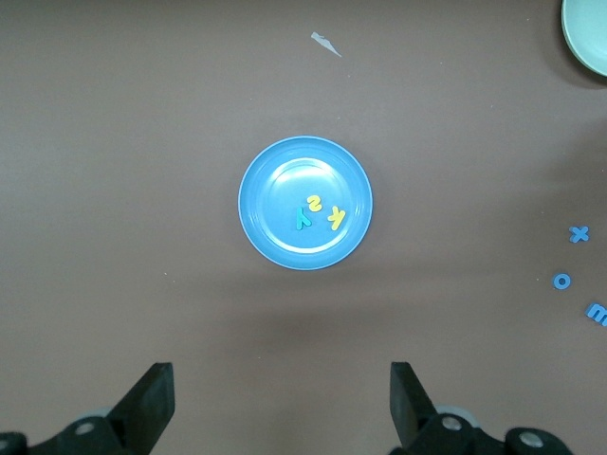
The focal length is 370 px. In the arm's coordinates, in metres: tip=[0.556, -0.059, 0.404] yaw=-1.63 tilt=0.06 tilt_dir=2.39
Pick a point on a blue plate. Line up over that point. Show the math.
Blue plate: pixel (304, 196)
Where the gripper would land: (310, 236)
Error right in the image ≈ -0.008 m
Error up in the image ≈ 0.061 m
Image right, in the arm's axes = (cos(yaw), sin(yaw)) = (cos(-1.63), sin(-1.63)) = (-0.059, -0.998)
Image up, in the arm's axes = (-sin(yaw), cos(yaw)) = (0.998, -0.059)
Move = error right * image right + error up * image up = -0.008 * (-0.059, -0.998) + 0.061 * (0.998, -0.059) = (0.061, 0.004) m
Goal = tip + move = (0.556, -0.059) + (0.061, 0.004) = (0.617, -0.055) m
Distance to move = sqrt(0.061^2 + 0.004^2) = 0.061 m
Lined up before the move (within 0.02 m)? 0.061 >= 0.02, so no
